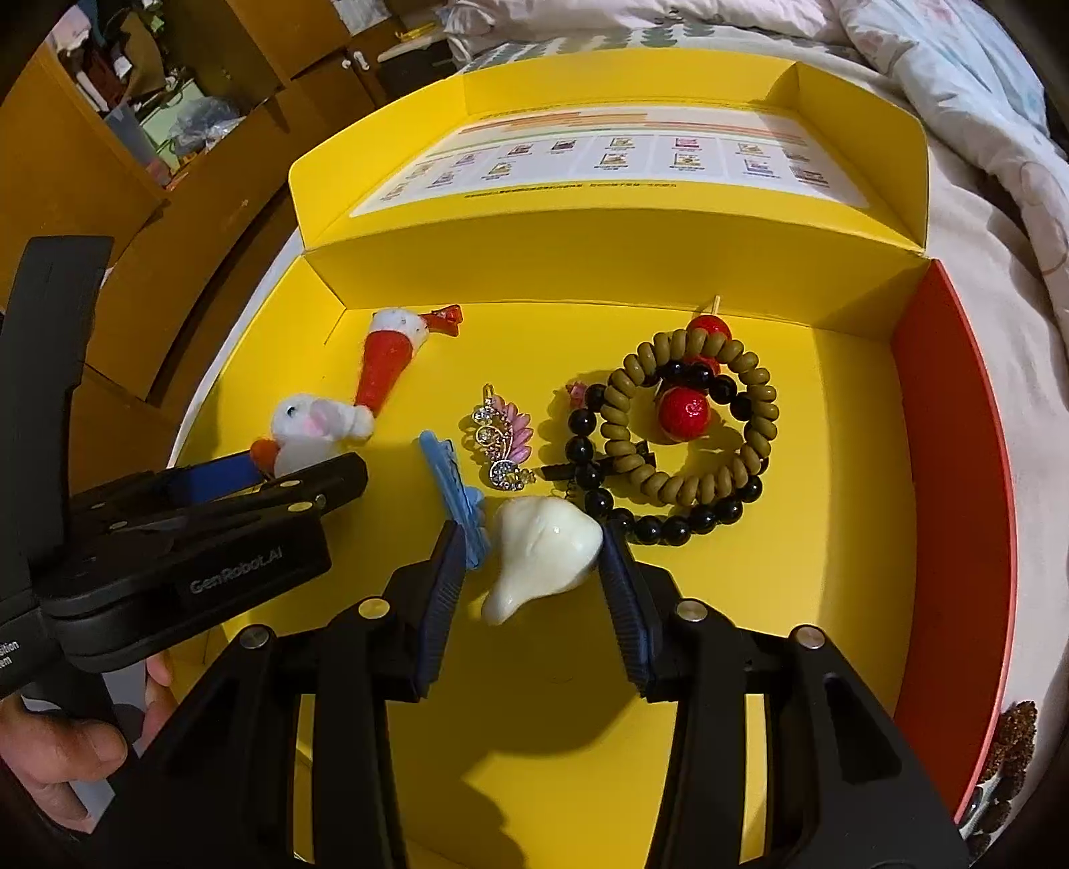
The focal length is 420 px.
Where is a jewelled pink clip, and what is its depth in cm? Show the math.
Position in the image: (502, 438)
Edge pixels: (474, 443), (533, 431)
Size in pixels = √((533 − 474)² + (443 − 431)²) = 60 px
Physical size ≈ 2.3 cm
Depth = focal length × physical size ÷ size in pixels = 420 × 2.3 ÷ 60 = 16.1 cm
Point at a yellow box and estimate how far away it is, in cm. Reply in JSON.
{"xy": [836, 602], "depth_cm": 9.8}
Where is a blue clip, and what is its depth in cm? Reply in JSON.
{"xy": [455, 485], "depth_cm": 14.6}
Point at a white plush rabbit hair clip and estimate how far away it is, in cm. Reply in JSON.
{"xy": [311, 428], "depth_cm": 15.8}
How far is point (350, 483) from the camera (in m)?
0.15
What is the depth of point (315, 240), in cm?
20.8
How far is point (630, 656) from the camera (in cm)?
7.5
